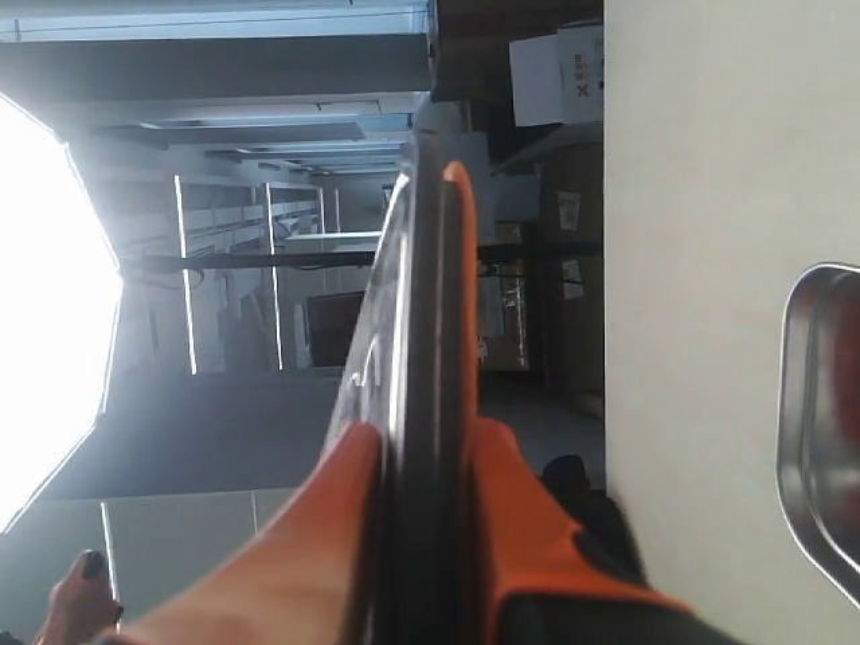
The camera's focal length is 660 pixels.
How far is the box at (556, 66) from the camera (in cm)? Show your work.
Real span ≈ 19.4 cm
Edges: (555, 34), (559, 122)
Apparent span = √((559 - 555)² + (122 - 34)²) = 88 px
Depth = focal length × real span / apparent span = 660 × 19.4 / 88 = 145.5 cm
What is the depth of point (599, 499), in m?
0.866
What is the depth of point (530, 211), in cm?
202.6
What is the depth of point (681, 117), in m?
0.599
